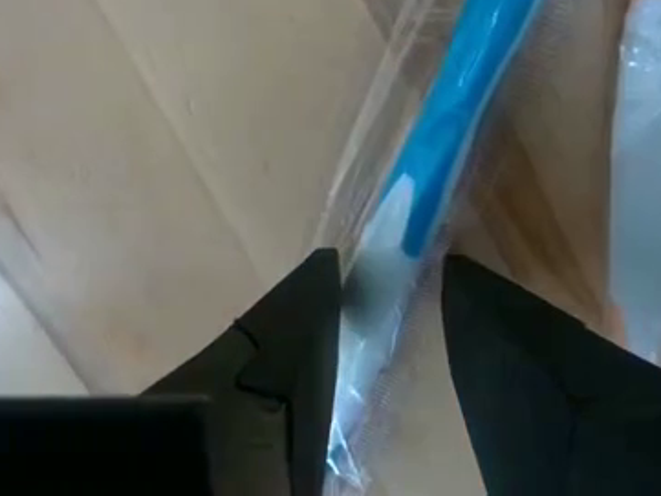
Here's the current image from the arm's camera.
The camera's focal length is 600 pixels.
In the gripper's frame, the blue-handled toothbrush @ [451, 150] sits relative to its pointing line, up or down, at 2.7 cm up.
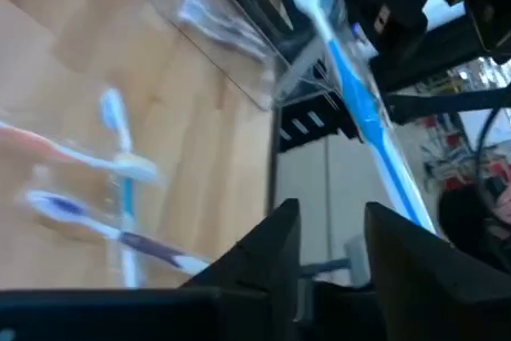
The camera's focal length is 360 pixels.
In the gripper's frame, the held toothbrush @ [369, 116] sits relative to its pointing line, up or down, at 1.1 cm up.
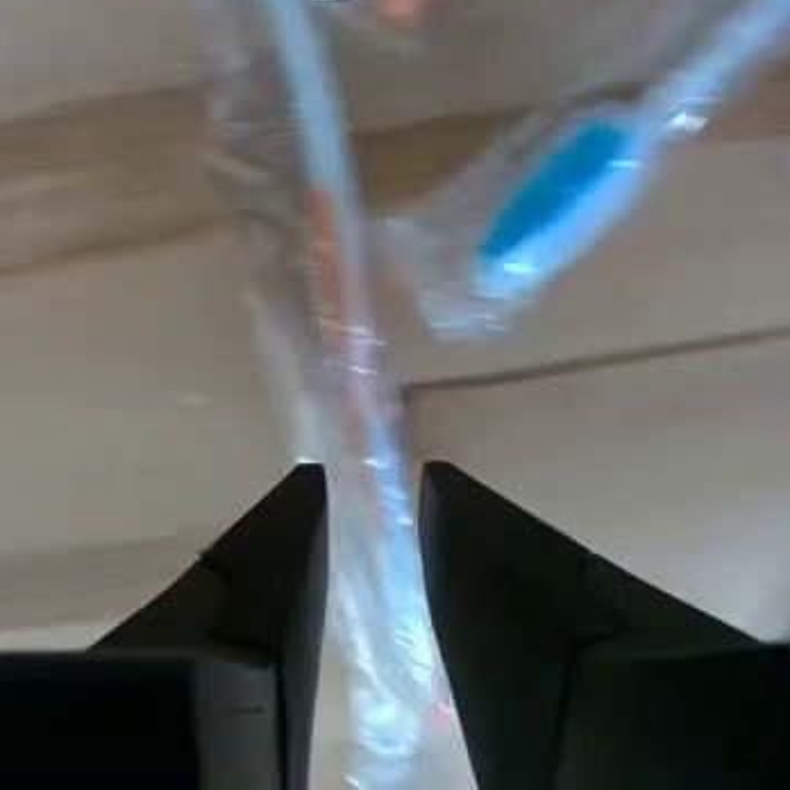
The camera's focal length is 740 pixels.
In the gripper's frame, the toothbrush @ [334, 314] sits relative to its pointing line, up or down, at 2.2 cm up.
